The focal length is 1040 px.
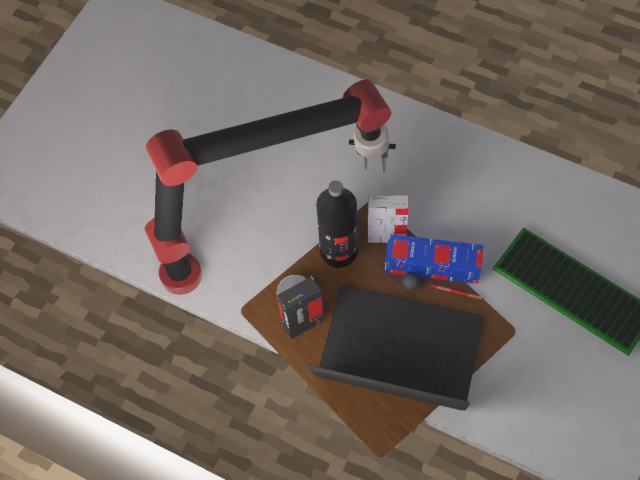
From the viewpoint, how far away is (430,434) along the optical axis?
2.953 m

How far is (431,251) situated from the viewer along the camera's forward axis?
2.368 m

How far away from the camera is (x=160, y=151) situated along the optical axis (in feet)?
6.484

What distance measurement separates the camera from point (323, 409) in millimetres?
2997

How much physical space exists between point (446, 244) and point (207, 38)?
2.881ft

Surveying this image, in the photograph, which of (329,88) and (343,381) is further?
(329,88)

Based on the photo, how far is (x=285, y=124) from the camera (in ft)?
6.800

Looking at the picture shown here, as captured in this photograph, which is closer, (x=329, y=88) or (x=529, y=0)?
(x=329, y=88)

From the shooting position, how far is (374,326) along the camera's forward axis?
235.0cm

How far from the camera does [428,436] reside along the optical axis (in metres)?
2.951

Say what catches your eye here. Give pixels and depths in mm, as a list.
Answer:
- ball [411,281]: 2364 mm

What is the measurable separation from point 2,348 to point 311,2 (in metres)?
1.574

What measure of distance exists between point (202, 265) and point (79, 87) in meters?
0.618

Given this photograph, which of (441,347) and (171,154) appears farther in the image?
(441,347)

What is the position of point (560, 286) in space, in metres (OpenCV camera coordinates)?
(0.549, 0.106, 2.374)

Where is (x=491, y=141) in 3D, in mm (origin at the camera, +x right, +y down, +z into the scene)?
(424, -243, 2570)

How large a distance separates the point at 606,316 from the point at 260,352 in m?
1.118

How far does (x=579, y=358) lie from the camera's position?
7.591 ft
